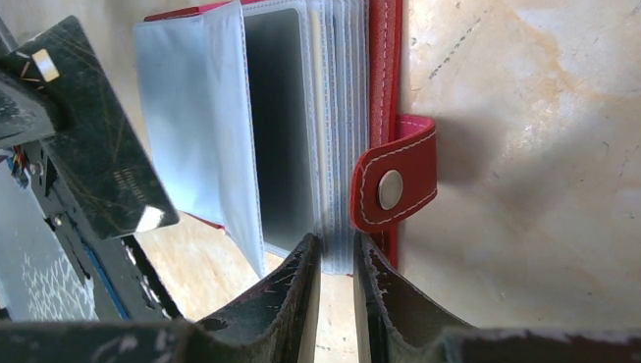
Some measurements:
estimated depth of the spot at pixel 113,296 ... 14.1 inches
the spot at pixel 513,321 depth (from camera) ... 4.9 inches
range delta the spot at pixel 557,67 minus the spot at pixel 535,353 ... 2.7 inches
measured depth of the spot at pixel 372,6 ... 5.1 inches
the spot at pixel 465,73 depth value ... 4.6 inches
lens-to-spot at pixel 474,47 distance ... 4.5 inches
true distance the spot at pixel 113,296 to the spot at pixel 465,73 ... 13.6 inches
